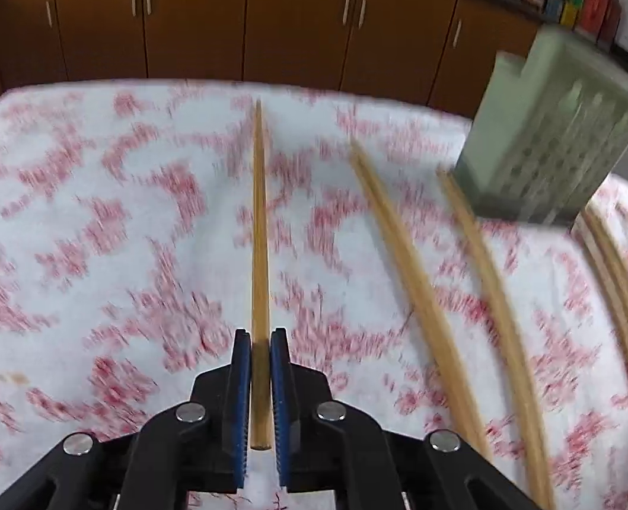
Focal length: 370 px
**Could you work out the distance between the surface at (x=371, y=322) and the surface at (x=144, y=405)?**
Approximately 111 millimetres.

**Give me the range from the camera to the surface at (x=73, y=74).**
Approximately 1126 millimetres.

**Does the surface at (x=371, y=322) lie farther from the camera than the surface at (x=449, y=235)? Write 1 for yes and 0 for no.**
0

